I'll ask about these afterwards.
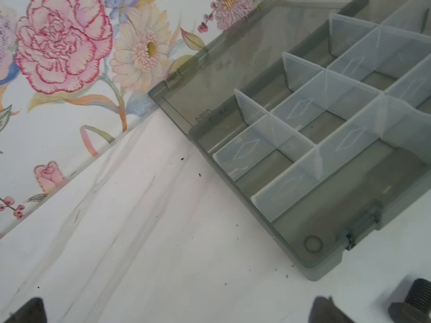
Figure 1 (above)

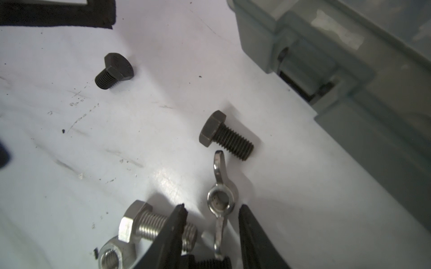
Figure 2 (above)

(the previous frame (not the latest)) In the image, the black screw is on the right.
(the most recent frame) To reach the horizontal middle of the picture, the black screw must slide right.
